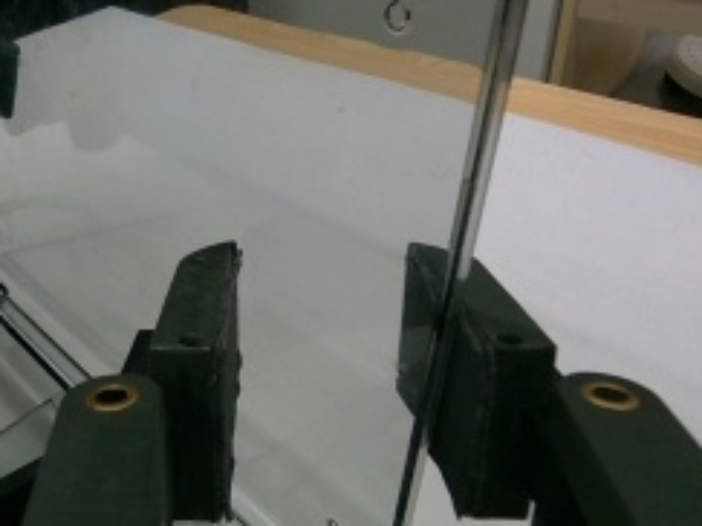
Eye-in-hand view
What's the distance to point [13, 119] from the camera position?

That's 164 millimetres.

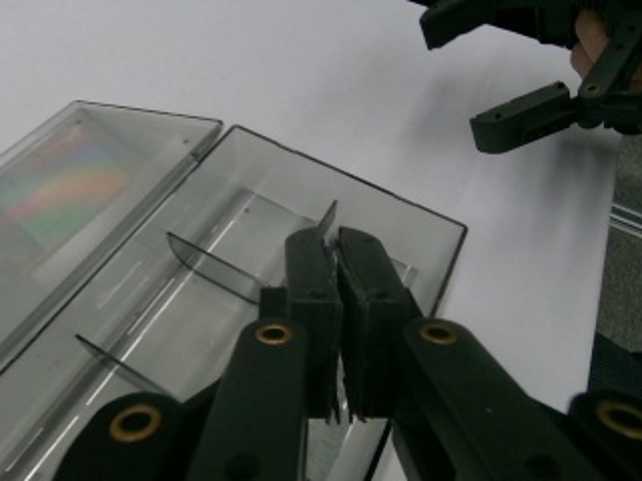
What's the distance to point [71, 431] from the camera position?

That's 167 millimetres.

